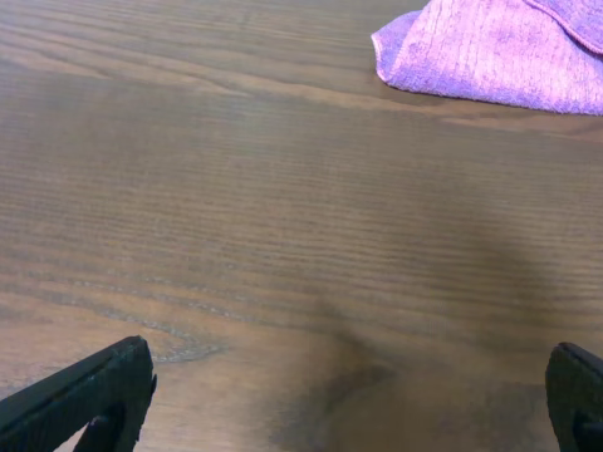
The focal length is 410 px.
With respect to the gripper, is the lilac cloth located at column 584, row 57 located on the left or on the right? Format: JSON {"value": "right"}
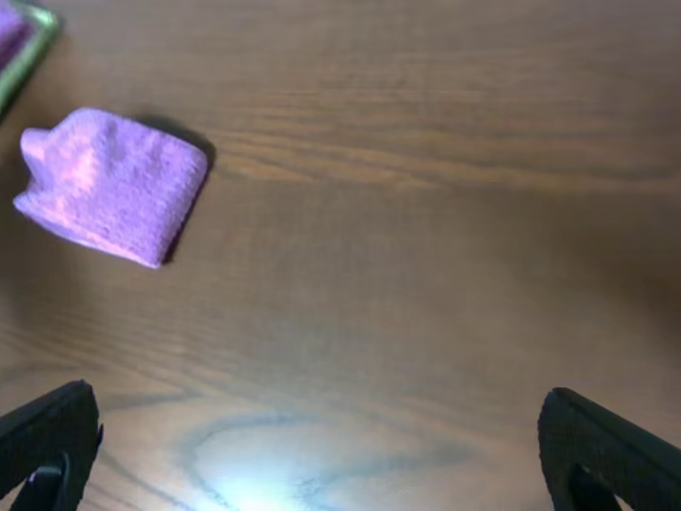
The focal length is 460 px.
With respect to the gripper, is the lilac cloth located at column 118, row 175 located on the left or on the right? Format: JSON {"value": "left"}
